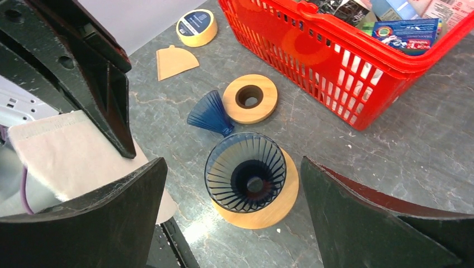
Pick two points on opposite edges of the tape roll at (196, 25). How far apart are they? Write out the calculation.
Actual size ≈ 10.5 cm
Opposite edges: (178, 37), (214, 19)
Apparent size = √((214 − 178)² + (37 − 19)²) = 40 px
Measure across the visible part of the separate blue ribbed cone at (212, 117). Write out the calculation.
Actual size ≈ 7.3 cm
Opposite edges: (208, 129), (220, 96)
Apparent size = √((220 − 208)² + (129 − 96)²) = 35 px
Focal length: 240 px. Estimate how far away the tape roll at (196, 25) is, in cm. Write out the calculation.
Distance = focal length × actual size / apparent size = 240 × 10.5 / 40 = 63.0 cm
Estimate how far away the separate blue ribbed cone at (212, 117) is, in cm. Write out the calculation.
Distance = focal length × actual size / apparent size = 240 × 7.3 / 35 = 50.1 cm
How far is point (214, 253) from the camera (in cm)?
42.9
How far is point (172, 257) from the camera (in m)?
0.441
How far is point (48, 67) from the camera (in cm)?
15.2
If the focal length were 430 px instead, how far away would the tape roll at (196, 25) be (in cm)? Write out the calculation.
Distance = focal length × actual size / apparent size = 430 × 10.5 / 40 = 112.9 cm
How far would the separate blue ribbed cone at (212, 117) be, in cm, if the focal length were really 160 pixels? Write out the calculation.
Distance = focal length × actual size / apparent size = 160 × 7.3 / 35 = 33.4 cm
